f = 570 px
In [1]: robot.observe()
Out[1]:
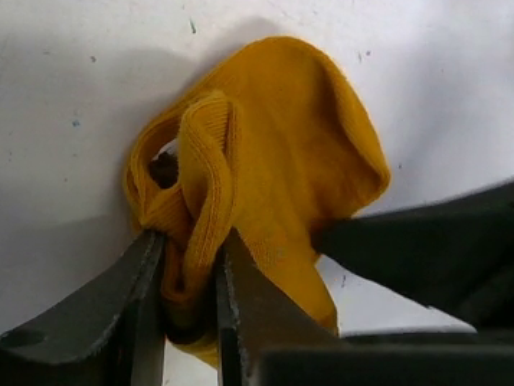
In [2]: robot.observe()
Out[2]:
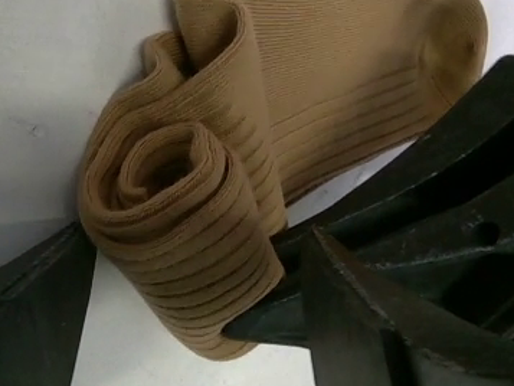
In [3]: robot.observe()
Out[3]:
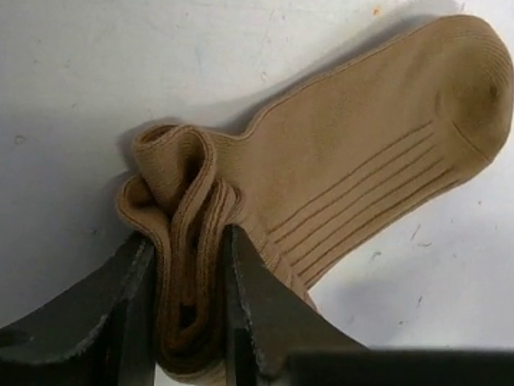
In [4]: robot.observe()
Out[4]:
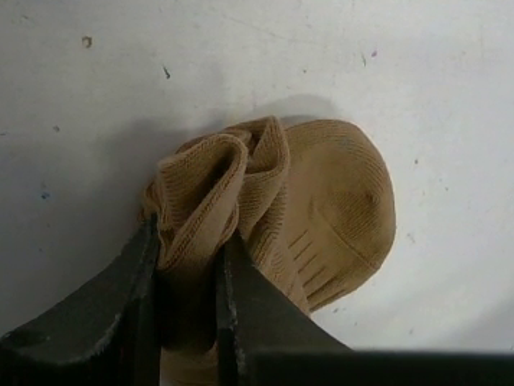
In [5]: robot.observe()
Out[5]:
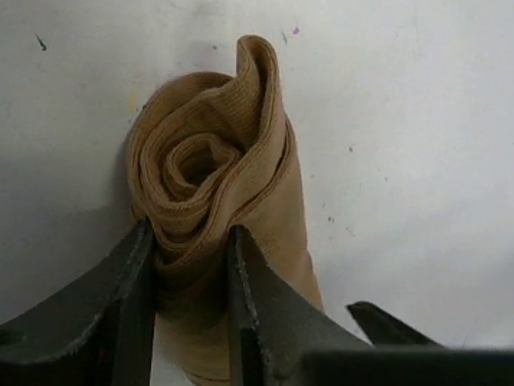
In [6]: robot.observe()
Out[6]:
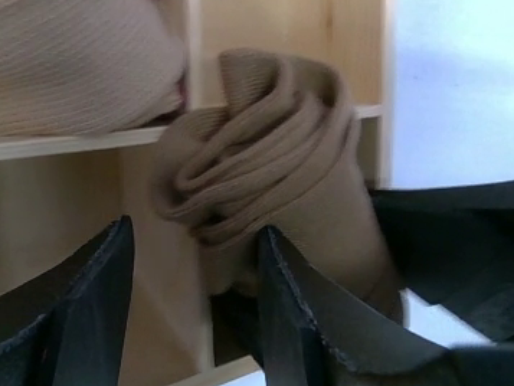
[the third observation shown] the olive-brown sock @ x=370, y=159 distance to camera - 20.0cm.
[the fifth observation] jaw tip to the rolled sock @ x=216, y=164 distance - 2.0cm.
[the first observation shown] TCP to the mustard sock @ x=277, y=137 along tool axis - 3.9cm.
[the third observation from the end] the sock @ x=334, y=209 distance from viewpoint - 20.3cm.
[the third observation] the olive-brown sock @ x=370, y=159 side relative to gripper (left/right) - Right.
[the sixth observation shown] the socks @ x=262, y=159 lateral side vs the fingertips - Right.
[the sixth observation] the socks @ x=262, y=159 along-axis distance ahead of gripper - 0.7cm.
